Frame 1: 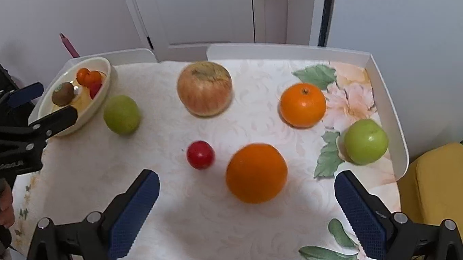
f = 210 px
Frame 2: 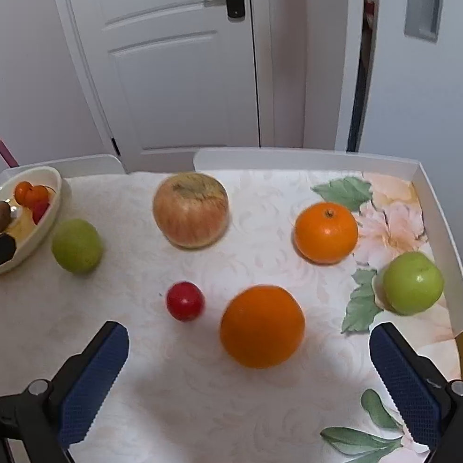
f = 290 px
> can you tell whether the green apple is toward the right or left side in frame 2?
Right
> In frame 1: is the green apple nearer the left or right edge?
Right
